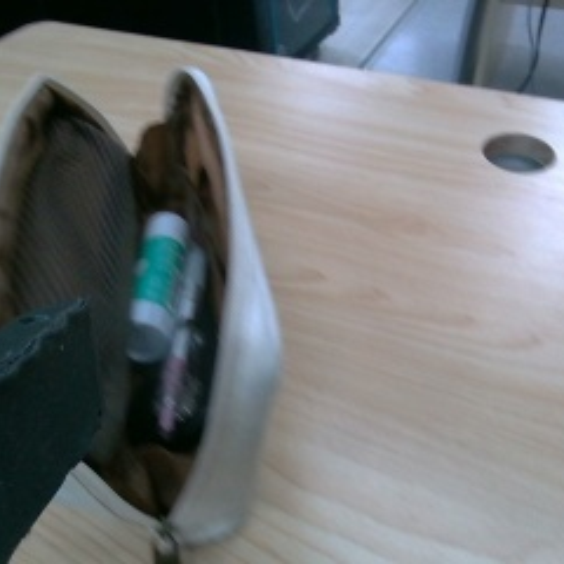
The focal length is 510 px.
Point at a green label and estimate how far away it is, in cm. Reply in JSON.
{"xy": [160, 264], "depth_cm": 24.6}
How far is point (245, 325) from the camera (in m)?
0.144
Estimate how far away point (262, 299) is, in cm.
15.5
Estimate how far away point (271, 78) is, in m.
0.457
